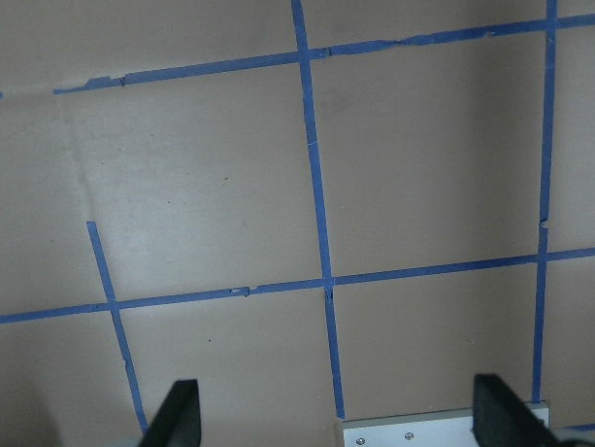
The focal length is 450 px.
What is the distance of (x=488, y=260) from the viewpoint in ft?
1.629

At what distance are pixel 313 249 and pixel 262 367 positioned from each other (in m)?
0.162

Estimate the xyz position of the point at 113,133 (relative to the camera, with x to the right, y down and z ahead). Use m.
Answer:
(-0.186, -0.091, 0.458)

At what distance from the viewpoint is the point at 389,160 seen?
46.5cm

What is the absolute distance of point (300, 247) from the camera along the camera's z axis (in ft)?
1.618

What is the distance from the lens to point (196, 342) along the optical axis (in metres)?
0.529

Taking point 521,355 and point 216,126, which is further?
point 521,355

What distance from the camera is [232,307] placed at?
0.515 metres

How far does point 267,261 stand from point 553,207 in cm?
31.2

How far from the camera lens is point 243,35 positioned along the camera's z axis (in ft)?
1.411

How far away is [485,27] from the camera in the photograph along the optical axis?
1.398 ft

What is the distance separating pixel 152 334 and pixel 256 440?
19.1 cm

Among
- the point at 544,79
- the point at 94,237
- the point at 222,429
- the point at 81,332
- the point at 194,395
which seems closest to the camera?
the point at 194,395

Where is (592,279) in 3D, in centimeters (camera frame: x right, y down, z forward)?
(33.1, 6.3, 50.2)

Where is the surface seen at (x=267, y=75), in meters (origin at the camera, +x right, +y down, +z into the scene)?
(-0.029, -0.144, 0.440)

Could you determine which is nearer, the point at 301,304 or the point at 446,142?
the point at 446,142

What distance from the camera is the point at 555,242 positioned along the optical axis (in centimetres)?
48.9

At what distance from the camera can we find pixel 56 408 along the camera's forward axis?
557mm

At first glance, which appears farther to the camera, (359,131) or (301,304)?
(301,304)

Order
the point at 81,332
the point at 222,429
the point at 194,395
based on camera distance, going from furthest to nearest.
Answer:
the point at 222,429
the point at 81,332
the point at 194,395

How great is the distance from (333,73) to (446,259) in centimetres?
23.3

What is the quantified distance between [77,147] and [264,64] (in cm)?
20.9

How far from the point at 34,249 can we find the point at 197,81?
25.9cm
